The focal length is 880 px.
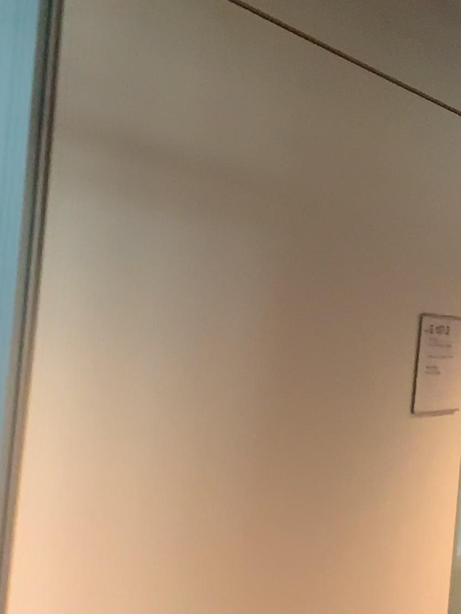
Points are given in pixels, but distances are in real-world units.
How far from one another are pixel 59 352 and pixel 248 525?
52 cm

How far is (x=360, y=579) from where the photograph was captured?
1740 mm

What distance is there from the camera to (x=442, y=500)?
2.01 metres

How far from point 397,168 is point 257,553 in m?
0.79

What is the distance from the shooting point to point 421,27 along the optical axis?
1.77 metres

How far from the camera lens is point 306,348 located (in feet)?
5.05

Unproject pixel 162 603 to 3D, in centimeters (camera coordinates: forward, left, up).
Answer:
(131, 10, -44)

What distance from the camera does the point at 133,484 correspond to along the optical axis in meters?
1.24

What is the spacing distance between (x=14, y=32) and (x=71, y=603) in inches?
29.1

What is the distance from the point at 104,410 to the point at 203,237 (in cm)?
30

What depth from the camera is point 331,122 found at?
154 centimetres

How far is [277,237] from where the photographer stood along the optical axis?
145cm

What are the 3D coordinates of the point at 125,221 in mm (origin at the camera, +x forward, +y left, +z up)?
(1192, 142, 116)

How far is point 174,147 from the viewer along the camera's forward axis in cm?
125

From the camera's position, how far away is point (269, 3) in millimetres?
1385

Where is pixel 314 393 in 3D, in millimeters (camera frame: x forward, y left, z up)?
(1568, -151, -156)

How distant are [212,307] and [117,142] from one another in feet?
1.00
